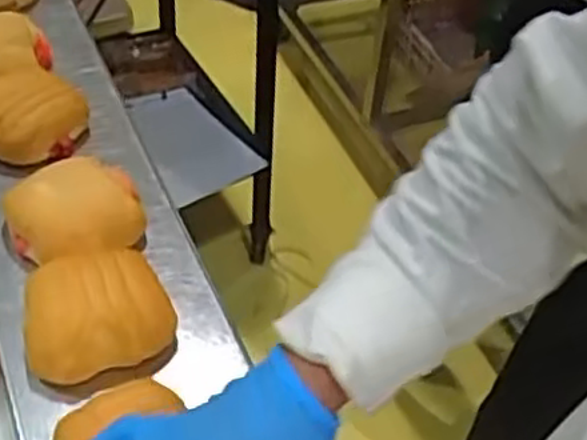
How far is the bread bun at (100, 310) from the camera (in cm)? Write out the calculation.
Edges: (23, 318), (177, 318)
Real size ≈ 10.2 cm
Size in the image = 177 - 23 = 154 px
Focal length ≈ 860 px
Depth = focal length × real size / size in the image = 860 × 10.2 / 154 = 57.0 cm
